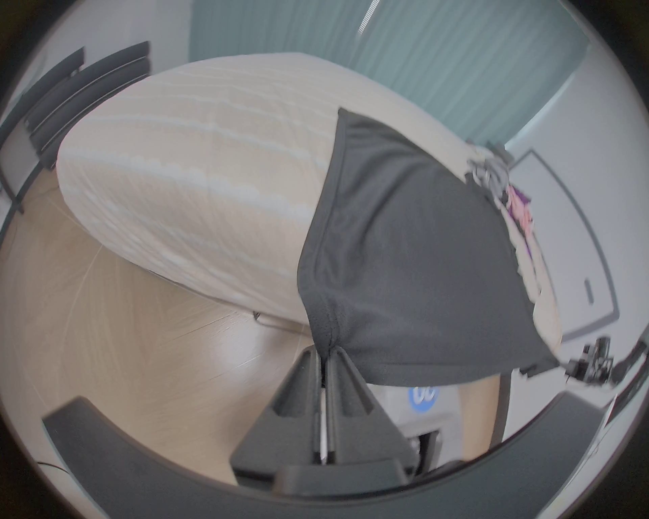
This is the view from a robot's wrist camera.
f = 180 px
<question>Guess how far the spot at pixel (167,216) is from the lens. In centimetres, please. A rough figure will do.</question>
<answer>About 15cm</answer>
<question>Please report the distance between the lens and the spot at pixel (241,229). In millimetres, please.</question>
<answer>About 156mm</answer>
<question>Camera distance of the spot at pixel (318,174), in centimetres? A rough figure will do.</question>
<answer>About 18cm</answer>
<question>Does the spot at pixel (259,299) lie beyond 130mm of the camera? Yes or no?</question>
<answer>Yes</answer>
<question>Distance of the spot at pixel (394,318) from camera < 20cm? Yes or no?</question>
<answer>Yes</answer>
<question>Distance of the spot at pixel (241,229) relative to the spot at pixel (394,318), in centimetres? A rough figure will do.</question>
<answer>About 16cm</answer>
